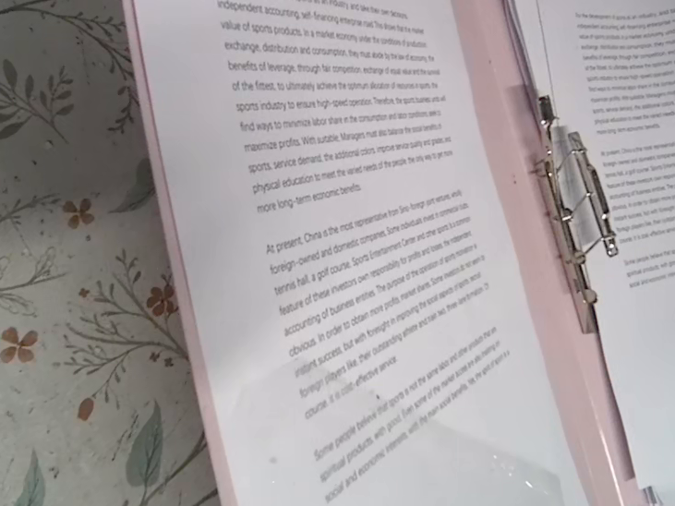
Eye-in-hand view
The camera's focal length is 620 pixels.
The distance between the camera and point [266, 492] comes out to 18.6 cm.
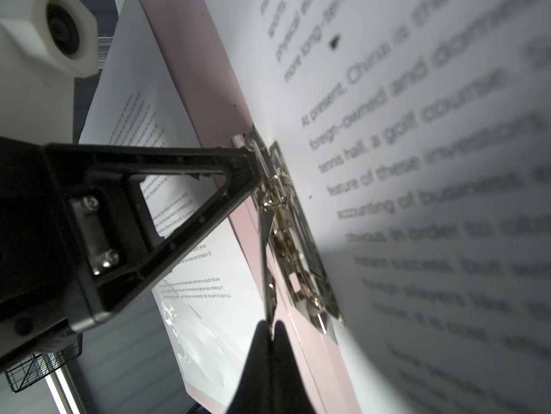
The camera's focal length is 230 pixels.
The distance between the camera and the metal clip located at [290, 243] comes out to 10.4 cm.
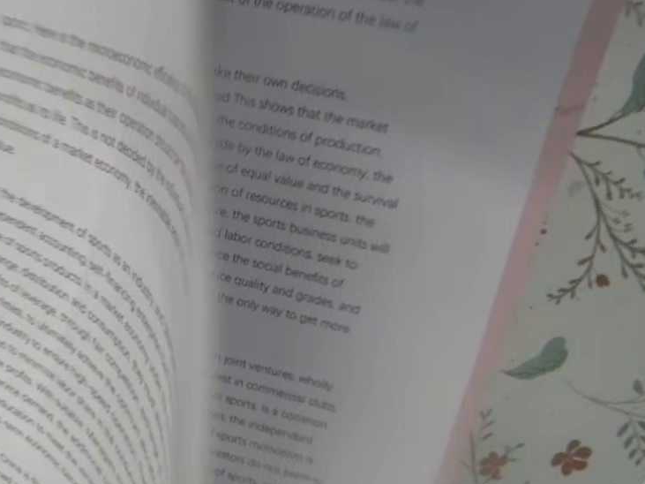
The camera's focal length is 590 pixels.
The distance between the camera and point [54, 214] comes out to 16.2 cm.
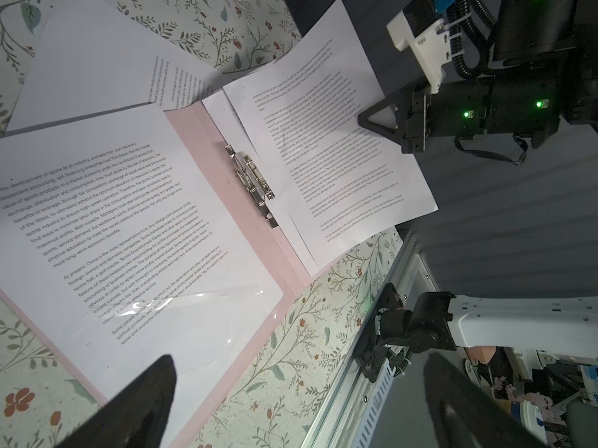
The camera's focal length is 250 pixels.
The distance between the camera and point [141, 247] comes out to 27.4 cm.
